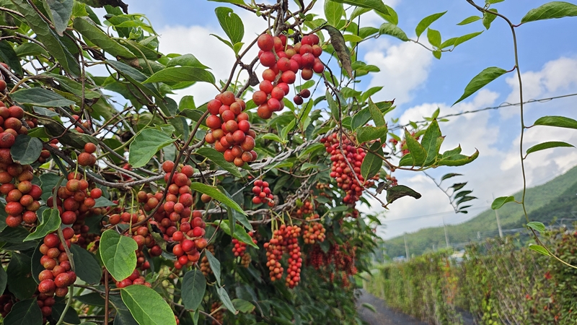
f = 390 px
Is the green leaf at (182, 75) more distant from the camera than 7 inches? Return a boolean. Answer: True
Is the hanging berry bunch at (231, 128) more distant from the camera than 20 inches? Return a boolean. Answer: False
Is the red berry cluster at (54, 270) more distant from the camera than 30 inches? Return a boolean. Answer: False
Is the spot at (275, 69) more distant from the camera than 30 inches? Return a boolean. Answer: False
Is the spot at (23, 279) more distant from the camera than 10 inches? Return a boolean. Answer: True
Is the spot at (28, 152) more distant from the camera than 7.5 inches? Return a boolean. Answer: True
